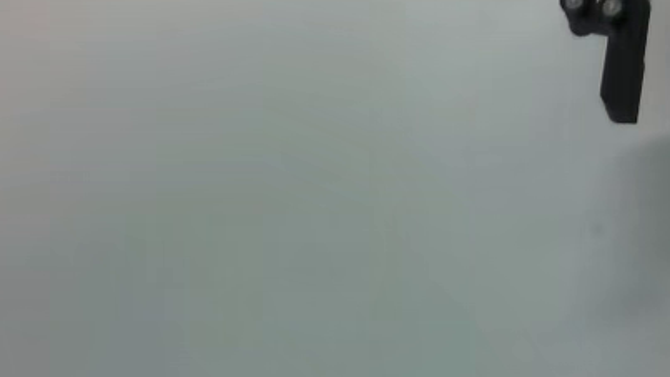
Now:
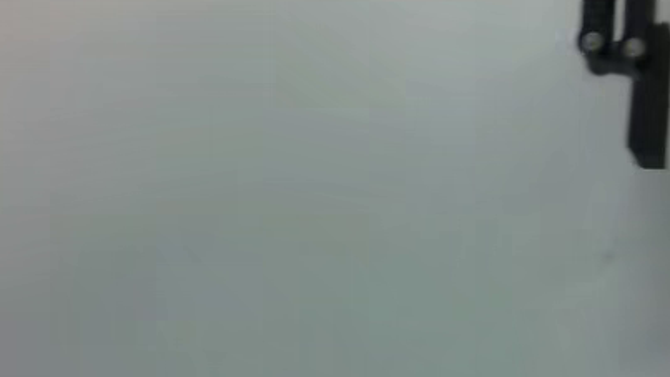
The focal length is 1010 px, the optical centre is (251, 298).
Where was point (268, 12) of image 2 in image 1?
[276, 2]
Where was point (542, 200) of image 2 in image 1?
[529, 176]
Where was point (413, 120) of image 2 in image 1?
[409, 102]
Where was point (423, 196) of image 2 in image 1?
[416, 173]
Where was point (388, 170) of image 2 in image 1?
[384, 148]
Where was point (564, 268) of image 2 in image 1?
[547, 239]
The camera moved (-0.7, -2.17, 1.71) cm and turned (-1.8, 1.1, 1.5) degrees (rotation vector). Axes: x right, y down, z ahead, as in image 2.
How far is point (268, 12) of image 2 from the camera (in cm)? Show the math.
Same point in image 1: (276, 2)
Lens distortion: small
Corrected for the turn = (276, 2) rotated by (1.8, -1.1, -1.5) degrees = (249, -33)
Disparity in y = -33 - 12 = -45 px
Pixels from centre = -33 - 298 = -331 px
Depth = (focal length * move down - pixels from centre * move ahead) / disparity = (1010 * (-2.17) - (-331) * 1.71) / (-45) = (-2191.7 - (-566.01)) / (-45) = -1625.69 / (-45) = 36.1 cm
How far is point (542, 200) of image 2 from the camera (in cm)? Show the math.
Same point in image 1: (529, 176)
Lens distortion: small
Corrected for the turn = (529, 176) rotated by (1.8, -1.1, -1.5) degrees = (506, 137)
Disparity in y = 137 - 200 = -63 px
Pixels from centre = 137 - 298 = -161 px
Depth = (focal length * move down - pixels from centre * move ahead) / disparity = (1010 * (-2.17) - (-161) * 1.71) / (-63) = (-2191.7 - (-275.31)) / (-63) = -1916.39 / (-63) = 30.4 cm
